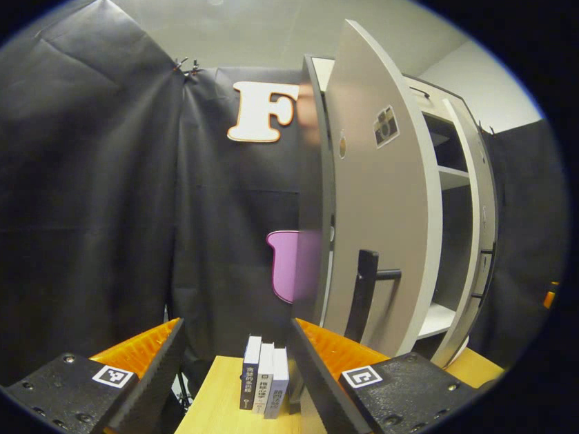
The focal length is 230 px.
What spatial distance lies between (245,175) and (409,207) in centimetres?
60.4

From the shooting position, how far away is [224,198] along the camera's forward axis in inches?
27.07

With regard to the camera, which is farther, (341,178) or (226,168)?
(226,168)

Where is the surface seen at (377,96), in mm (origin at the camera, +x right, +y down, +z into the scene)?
(99, -137, 183)

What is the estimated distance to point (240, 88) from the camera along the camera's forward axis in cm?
68.3

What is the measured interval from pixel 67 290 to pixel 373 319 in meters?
0.441

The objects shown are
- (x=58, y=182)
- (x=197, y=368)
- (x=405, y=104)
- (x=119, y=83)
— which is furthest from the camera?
(x=197, y=368)

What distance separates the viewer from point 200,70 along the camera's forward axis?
675 mm

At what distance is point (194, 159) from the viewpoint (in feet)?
2.166

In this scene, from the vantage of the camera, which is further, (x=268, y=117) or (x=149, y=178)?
(x=268, y=117)

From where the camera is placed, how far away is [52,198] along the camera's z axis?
18.7 cm

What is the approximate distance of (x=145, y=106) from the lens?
42.5 cm

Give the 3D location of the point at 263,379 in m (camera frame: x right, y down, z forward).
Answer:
(-0.032, 0.418, 0.374)

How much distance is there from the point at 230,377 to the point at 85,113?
37.72 inches

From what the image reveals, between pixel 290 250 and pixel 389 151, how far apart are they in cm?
56.8

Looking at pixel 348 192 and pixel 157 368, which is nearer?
pixel 157 368

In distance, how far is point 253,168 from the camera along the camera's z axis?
695mm

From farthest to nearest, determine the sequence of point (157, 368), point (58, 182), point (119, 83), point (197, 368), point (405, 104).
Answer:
point (197, 368) > point (119, 83) > point (58, 182) > point (405, 104) > point (157, 368)

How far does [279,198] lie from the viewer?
705 millimetres

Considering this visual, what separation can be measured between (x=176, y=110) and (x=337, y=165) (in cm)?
59.6

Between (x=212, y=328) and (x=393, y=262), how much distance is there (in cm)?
76.4

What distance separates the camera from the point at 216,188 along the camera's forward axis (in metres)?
0.680

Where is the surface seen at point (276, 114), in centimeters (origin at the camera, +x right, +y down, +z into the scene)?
(-2.7, -40.6, 69.4)
